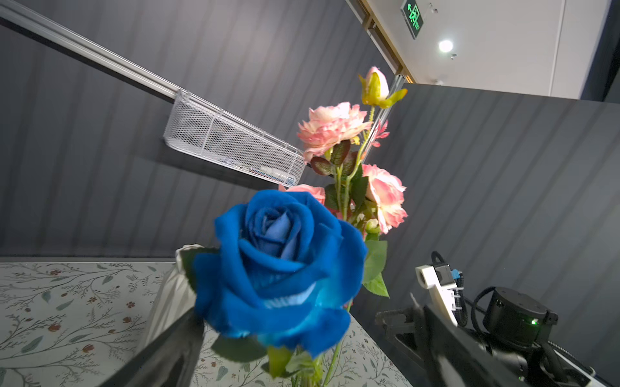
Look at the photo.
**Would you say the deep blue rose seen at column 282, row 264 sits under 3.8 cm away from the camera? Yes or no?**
no

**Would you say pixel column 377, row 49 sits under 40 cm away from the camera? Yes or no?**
no

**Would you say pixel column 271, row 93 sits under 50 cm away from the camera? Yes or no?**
no

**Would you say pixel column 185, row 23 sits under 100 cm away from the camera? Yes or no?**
yes

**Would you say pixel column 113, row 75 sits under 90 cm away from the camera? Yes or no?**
yes

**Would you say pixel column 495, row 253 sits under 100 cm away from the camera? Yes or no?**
yes

